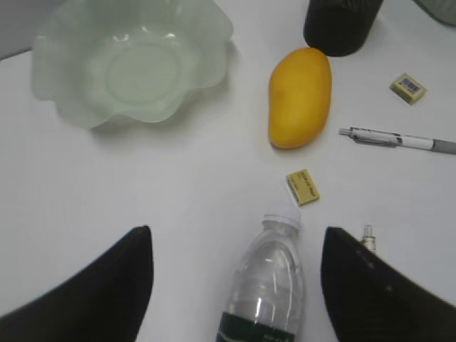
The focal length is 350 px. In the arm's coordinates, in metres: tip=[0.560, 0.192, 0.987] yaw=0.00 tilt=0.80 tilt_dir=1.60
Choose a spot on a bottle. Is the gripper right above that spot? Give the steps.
Bottle: pixel (263, 310)
Spot straight below the gripper: (239, 294)
Gap right in the image ≈ 0.018 m
Gap up in the image ≈ -0.011 m
Image right, in the arm's axes = (cos(yaw), sin(yaw)) = (cos(0.00), sin(0.00)) = (1.000, 0.000)
Image up, in the arm's axes = (-sin(yaw), cos(yaw)) = (0.000, 1.000)
Move = gap right · image right + gap up · image up = 0.018 · (1.000, 0.000) + (-0.011) · (0.000, 1.000) = (0.018, -0.011) m
New position = tip + move = (0.560, 0.192) + (0.018, -0.011) = (0.578, 0.181) m
Distance to move = √(0.018² + (-0.011)²) = 0.021 m
Lined up (within 0.02 m)? 0.021 ≥ 0.02, so no
